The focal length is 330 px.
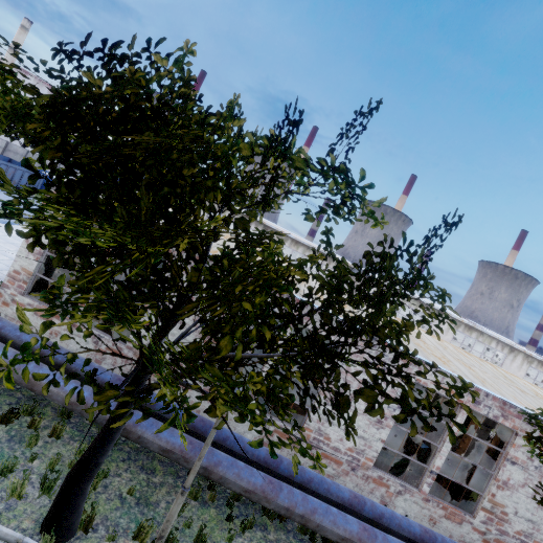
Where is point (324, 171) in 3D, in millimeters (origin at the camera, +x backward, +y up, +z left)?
(-4476, 1378, -734)

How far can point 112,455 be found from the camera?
8.22 metres

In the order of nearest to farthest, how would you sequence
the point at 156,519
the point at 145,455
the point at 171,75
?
the point at 171,75, the point at 156,519, the point at 145,455

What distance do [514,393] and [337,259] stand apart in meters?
10.7

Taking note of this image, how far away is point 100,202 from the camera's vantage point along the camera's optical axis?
15.7ft

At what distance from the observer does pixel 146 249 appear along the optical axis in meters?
3.06

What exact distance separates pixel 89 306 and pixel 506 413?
12.4 m

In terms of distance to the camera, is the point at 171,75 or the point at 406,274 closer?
the point at 171,75

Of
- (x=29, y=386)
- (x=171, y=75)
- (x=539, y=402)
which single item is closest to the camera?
(x=171, y=75)

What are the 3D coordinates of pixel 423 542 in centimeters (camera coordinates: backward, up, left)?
(-863, -679, -384)

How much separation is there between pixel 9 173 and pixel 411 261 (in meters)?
41.0

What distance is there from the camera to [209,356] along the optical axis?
463 cm

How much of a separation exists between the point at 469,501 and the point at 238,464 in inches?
344

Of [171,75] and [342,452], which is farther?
[342,452]

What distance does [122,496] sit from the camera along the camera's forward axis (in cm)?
734

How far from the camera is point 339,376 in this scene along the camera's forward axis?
103 inches

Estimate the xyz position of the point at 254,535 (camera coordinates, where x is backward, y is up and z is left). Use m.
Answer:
(-7.94, -5.99, 0.36)

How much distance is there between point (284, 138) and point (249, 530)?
8.53 m

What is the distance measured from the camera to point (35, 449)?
7.44 metres

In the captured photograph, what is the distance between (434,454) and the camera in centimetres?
1098

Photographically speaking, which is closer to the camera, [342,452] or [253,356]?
[253,356]

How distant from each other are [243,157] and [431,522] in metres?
12.6

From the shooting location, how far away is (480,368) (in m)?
13.7
